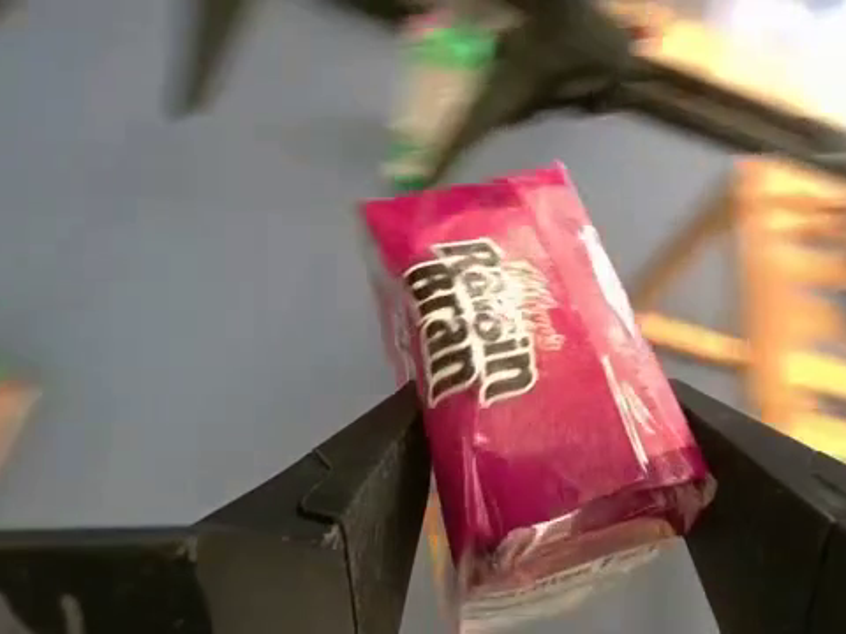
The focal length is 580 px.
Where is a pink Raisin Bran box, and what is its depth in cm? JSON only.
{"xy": [571, 476], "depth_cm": 7.7}
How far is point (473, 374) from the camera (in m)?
0.083
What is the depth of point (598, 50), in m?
0.196
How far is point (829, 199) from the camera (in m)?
0.280
